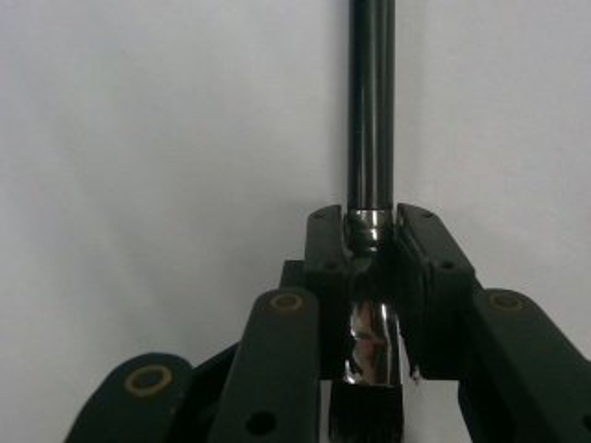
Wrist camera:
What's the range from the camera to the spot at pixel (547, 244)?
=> I'd estimate 10.4 centimetres.
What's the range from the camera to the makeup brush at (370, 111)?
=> I'd estimate 8.7 centimetres.
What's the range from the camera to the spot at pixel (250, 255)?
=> I'd estimate 11.6 centimetres.
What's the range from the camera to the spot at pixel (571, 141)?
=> I'd estimate 10.3 centimetres.
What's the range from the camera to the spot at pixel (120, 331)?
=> I'd estimate 12.2 centimetres.
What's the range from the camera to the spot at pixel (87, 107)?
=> I'd estimate 12.3 centimetres.
